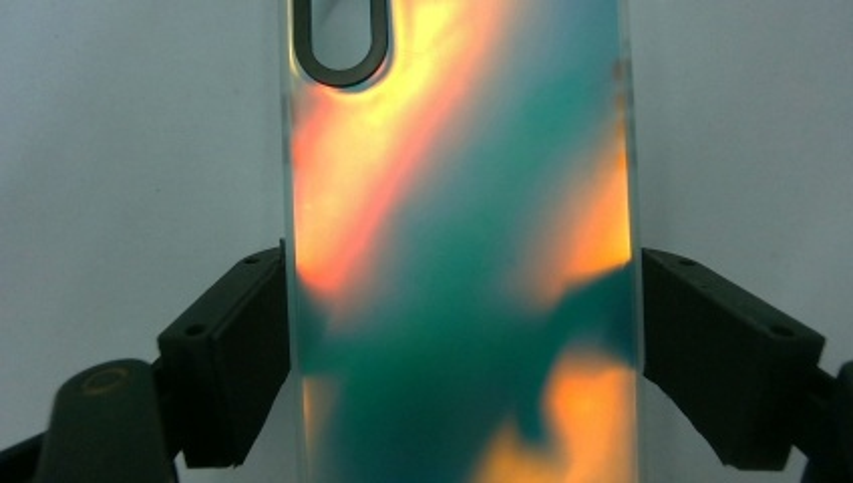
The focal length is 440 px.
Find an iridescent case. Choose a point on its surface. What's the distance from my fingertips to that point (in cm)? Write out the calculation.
Where the fingertips would meet: pixel (463, 270), depth ≈ 11.4 cm
Iridescent case: pixel (463, 250), depth ≈ 8.1 cm
Forward = object depth - fingertip depth = 8.1 - 11.4 = -3.3 cm
Right of the fingertips ≈ -0.3 cm
Down from the fingertips ≈ -0.6 cm
Distance = √(forward² + right² + down²) = √((-3.3)² + (-0.3)² + (-0.6)²) = 3.4 cm
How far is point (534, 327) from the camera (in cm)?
8.2
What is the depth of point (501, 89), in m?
0.082
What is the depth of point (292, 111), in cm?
8.2
